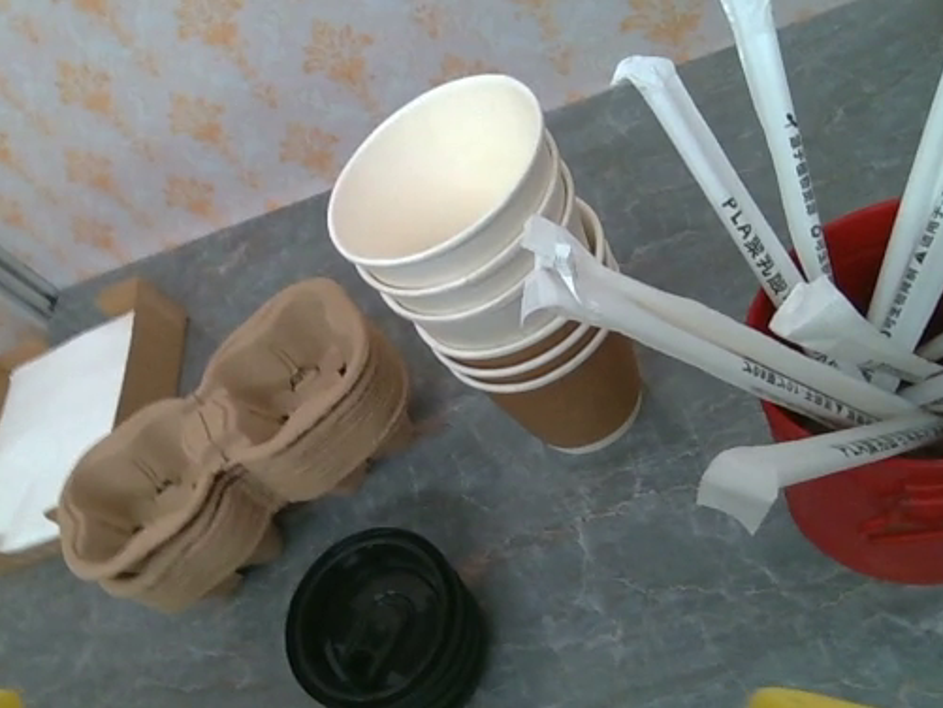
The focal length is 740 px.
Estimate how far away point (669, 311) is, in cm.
21.3
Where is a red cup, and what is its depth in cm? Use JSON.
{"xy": [893, 518], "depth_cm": 22.8}
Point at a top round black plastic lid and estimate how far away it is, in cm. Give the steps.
Location: (375, 603)
Edges: (303, 685), (437, 550)
Size in pixels = sqrt((437 - 303)**2 + (685 - 550)**2) = 190 px
Real size ~ 8.8 cm
Depth = focal length * real size / size in pixels = 740 * 8.8 / 190 = 34.3 cm
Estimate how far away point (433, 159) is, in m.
0.28
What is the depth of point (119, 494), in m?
0.46
